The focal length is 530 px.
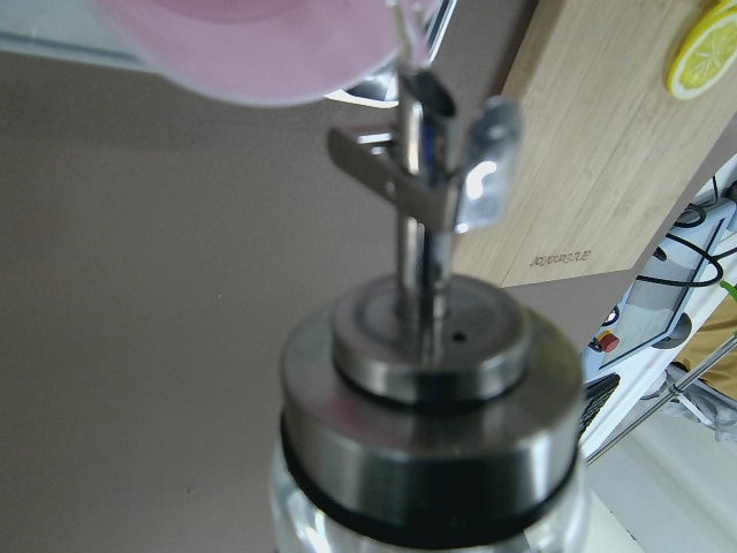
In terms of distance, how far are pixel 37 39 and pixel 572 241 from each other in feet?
1.185

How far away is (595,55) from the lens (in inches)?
11.53

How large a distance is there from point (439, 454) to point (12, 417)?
263 millimetres

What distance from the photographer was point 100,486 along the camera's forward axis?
344 millimetres

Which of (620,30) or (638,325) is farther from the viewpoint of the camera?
(638,325)

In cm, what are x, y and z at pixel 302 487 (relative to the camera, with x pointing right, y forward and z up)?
(-1.6, 12.8, -5.1)

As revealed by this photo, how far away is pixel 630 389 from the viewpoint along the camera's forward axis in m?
1.175

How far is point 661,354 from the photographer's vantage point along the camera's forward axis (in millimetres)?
1121

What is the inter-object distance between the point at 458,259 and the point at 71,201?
8.87 inches

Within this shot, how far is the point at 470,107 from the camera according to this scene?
295 millimetres

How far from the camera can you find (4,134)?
0.193 metres

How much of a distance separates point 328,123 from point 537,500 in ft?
0.640

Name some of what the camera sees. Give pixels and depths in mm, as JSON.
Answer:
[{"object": "blurred pink cup", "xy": [266, 46], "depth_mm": 115}, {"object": "chrome cap", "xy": [430, 409], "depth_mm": 116}]

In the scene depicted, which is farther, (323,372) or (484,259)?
(484,259)

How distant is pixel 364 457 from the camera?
11.2 cm

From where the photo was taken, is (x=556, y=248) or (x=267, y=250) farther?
(x=556, y=248)

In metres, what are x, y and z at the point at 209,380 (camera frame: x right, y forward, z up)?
(-0.100, 0.331, -0.066)

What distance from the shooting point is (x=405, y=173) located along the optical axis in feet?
0.388
